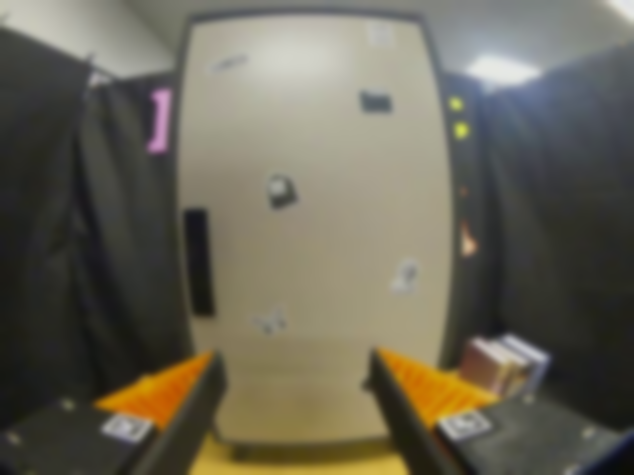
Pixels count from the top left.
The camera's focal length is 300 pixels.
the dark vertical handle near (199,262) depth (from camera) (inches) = 12
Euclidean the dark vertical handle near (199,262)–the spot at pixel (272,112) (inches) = 8
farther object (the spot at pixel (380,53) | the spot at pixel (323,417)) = spot at pixel (323,417)
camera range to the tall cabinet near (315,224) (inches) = 13
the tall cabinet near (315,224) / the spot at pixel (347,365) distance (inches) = 8
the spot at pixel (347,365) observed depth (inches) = 14
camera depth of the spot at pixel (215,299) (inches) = 13
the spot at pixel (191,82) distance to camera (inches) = 11
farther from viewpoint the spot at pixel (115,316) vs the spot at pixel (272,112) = spot at pixel (115,316)
